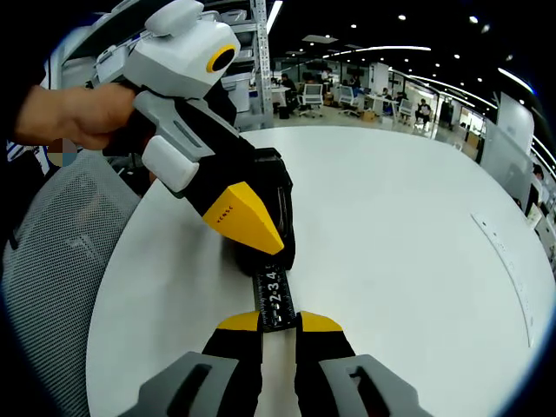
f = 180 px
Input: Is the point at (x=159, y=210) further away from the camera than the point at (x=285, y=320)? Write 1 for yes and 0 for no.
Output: 1
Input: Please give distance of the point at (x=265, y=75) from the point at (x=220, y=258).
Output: 888 mm
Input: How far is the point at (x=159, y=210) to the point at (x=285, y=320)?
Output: 234 mm
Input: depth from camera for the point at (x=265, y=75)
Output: 667 mm
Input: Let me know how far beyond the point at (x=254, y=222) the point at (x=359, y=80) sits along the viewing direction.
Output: 3605 mm
